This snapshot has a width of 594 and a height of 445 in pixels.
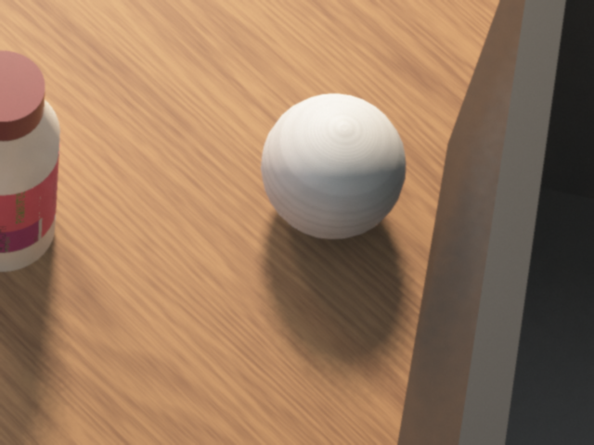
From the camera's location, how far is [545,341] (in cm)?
79.4

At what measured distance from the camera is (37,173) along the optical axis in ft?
2.392

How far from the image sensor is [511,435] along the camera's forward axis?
77.1 cm

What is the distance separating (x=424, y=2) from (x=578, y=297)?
0.502 ft

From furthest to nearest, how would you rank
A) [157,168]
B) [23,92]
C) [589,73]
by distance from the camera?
[157,168] → [589,73] → [23,92]

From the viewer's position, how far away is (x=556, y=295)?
2.641 ft

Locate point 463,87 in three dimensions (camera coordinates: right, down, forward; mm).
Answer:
(70, -57, 854)

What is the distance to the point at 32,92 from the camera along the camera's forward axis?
70.8 centimetres

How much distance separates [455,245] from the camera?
71.6 cm

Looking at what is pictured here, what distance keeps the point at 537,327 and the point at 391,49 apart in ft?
0.465

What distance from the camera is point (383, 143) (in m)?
0.772

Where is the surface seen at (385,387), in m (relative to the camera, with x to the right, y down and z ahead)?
(0.034, 0.063, 0.778)

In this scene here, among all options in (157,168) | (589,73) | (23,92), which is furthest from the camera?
(157,168)

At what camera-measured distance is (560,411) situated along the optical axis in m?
0.779

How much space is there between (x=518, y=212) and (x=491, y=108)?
0.266 feet

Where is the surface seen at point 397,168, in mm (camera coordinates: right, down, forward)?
(39, -21, 777)

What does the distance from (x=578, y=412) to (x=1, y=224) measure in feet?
0.761

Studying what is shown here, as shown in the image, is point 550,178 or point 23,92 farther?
point 550,178

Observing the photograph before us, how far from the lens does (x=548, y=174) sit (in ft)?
2.693

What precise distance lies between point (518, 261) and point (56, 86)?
10.95 inches

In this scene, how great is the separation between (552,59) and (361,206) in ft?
0.452

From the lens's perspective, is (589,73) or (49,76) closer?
(589,73)
